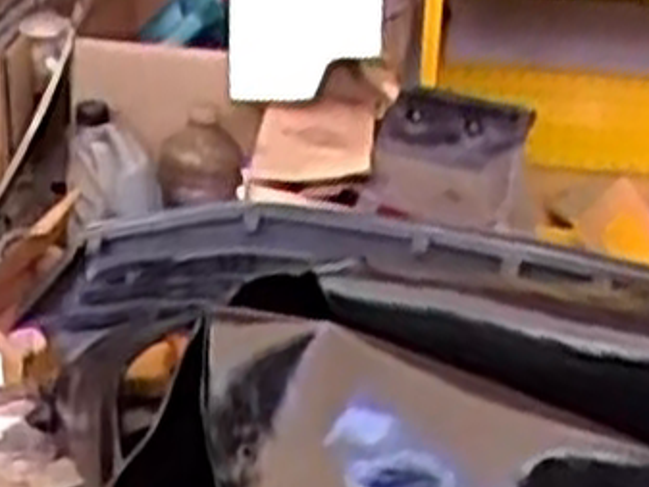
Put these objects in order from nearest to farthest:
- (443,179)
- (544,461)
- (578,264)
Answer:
(544,461)
(578,264)
(443,179)

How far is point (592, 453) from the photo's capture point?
40.56 inches

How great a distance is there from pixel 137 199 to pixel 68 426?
1.056ft

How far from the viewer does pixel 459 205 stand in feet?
4.987

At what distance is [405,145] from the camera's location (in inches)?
60.56

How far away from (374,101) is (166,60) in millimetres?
268

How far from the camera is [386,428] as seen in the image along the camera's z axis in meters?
1.056

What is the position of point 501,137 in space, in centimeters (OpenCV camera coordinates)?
(19.2, -11.6, 160.3)

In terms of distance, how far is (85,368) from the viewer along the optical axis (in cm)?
140.4

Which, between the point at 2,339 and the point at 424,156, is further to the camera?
the point at 2,339

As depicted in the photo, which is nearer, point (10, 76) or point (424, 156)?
point (424, 156)

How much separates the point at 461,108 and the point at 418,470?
623 millimetres

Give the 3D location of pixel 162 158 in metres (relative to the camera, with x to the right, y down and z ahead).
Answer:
(-0.195, -0.102, 1.738)

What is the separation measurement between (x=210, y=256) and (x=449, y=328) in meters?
0.335

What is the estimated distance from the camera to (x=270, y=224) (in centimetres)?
131.1

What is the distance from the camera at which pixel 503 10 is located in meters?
1.932

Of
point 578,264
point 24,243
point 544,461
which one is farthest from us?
point 24,243

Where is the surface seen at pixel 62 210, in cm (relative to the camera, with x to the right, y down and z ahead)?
(-30.9, -3.9, 169.3)

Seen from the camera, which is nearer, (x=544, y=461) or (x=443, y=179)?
(x=544, y=461)

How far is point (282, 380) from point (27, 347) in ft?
2.202

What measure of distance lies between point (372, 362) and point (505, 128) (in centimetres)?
59.5

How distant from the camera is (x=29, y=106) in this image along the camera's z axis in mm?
1821

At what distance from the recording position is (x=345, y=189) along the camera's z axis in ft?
4.981
